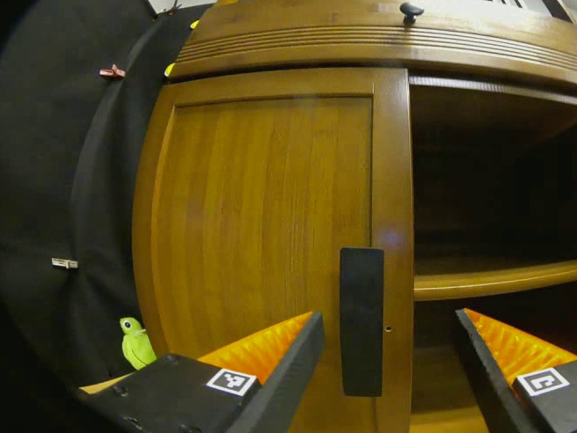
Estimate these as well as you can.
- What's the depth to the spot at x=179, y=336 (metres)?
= 0.261
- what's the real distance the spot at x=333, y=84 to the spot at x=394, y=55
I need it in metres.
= 0.068
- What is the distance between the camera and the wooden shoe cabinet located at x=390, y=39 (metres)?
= 0.215
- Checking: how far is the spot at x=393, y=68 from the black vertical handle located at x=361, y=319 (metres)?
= 0.245
